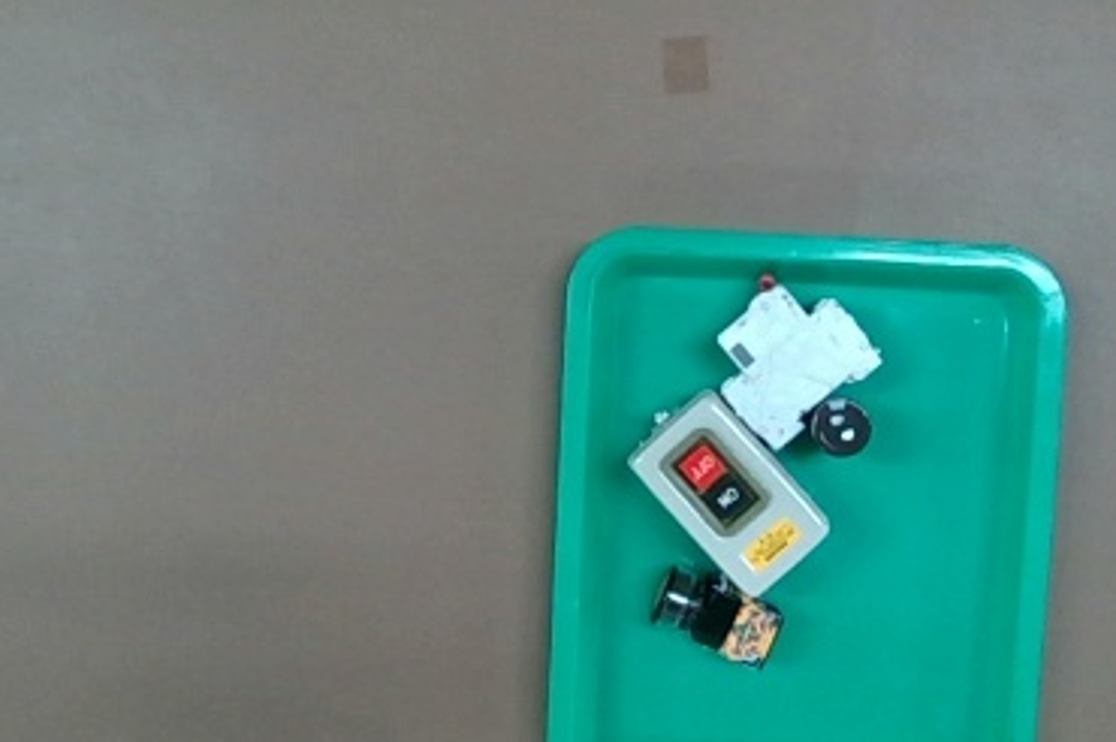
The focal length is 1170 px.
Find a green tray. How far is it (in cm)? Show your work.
Location: (885, 722)
Endpoints: (558, 529), (1047, 553)
Size in the image = sqrt((1047 - 558)**2 + (553 - 529)**2) = 490 px
Physical size ~ 25.9 cm
Distance = focal length * physical size / size in the image = 1170 * 25.9 / 490 = 61.8 cm
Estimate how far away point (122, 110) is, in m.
0.638
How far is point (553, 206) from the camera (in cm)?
63.7
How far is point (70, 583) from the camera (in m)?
0.661
